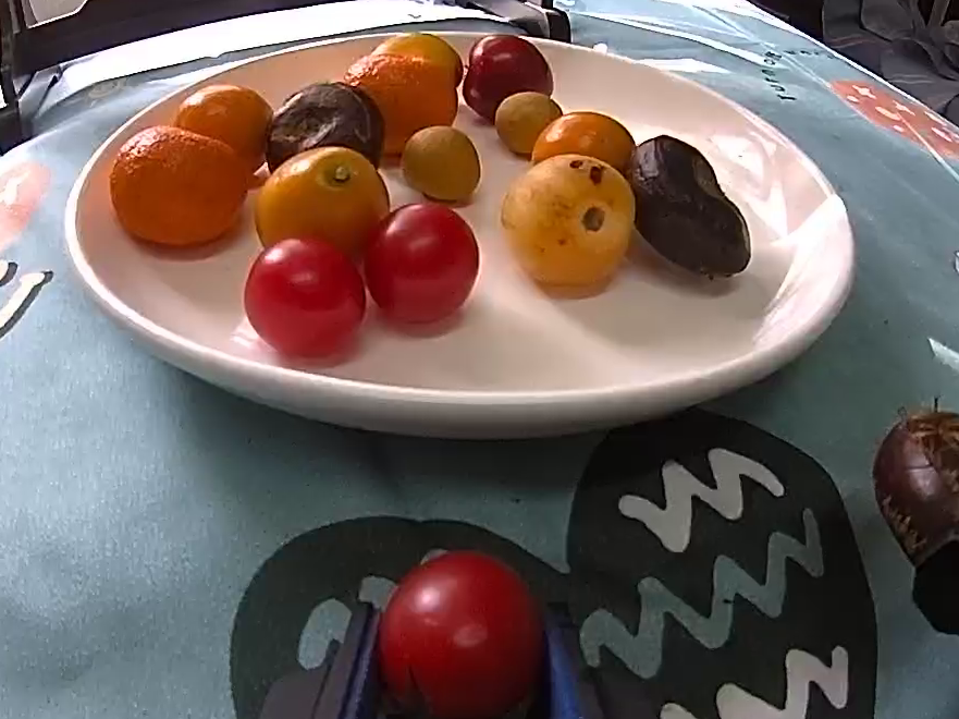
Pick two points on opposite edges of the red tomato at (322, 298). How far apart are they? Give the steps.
Real size ~ 2.9 cm
Edge pixels: (244, 298), (365, 298)
Size in the image = 365 - 244 = 121 px
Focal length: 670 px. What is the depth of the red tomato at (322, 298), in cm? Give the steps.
Depth = focal length * real size / size in the image = 670 * 2.9 / 121 = 16.1 cm
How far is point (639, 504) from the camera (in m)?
0.148
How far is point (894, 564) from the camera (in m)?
0.141
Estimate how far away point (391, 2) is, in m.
0.440
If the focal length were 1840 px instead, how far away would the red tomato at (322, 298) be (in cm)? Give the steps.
Depth = focal length * real size / size in the image = 1840 * 2.9 / 121 = 44.1 cm
